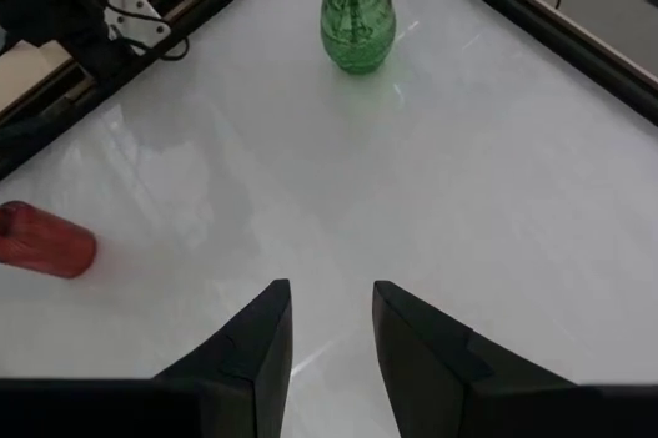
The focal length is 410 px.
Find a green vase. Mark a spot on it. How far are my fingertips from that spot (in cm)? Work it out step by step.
Where the fingertips would meet: at (337, 295), depth ≈ 10.9 cm
Green vase: at (358, 20), depth ≈ 37.1 cm
Ahead = object depth - fingertip depth = 37.1 - 10.9 = 26.2 cm
Right of the fingertips ≈ 4.5 cm
Down from the fingertips ≈ -20.8 cm
Distance = √(ahead² + right² + down²) = √(26.2² + 4.5² + (-20.8)²) = 33.8 cm
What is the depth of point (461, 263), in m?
0.364
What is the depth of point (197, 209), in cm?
43.6
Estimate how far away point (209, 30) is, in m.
0.503
